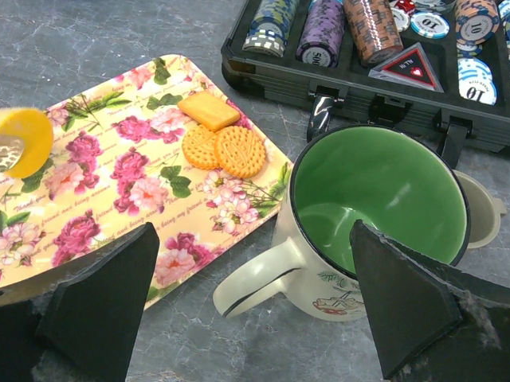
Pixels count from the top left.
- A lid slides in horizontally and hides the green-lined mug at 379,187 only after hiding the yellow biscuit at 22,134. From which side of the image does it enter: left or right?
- left
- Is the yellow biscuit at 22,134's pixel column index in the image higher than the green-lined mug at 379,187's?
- no
